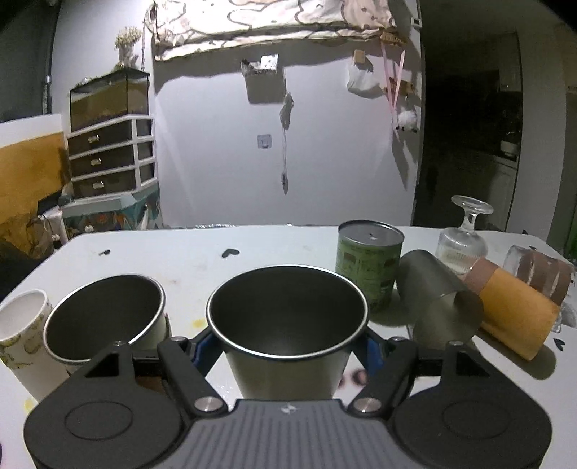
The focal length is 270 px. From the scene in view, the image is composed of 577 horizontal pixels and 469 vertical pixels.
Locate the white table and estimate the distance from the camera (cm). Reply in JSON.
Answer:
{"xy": [201, 248], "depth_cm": 41.8}

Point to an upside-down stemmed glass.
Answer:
[463, 237]

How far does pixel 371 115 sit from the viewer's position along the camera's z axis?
89.6 centimetres

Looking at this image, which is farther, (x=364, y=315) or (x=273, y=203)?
(x=273, y=203)

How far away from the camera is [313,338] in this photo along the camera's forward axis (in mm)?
171

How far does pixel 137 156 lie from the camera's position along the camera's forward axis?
31.50 inches

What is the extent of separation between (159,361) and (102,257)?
1.371ft

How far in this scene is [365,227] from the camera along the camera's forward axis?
0.287 metres

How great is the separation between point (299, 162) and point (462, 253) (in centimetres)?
84.1

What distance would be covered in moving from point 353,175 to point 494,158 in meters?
1.492

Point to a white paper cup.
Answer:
(21,332)

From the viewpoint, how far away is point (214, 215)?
109.6cm

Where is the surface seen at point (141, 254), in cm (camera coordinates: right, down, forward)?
(-24.3, -1.5, 40.0)

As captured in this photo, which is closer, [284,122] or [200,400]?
[200,400]

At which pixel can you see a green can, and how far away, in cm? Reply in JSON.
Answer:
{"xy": [368, 263], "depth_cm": 25.6}

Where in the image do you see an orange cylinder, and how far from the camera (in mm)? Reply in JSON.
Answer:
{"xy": [512, 310], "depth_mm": 191}

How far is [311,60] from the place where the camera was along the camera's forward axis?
79.0 centimetres

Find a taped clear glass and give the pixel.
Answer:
[537,270]

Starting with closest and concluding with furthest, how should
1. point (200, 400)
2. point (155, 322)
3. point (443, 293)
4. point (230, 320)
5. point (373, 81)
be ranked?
point (200, 400) → point (155, 322) → point (230, 320) → point (443, 293) → point (373, 81)

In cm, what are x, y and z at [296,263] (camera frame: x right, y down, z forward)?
(1.1, 0.0, 37.6)

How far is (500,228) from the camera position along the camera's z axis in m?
1.540

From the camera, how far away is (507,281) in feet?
0.679

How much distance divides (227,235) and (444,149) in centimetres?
267.5
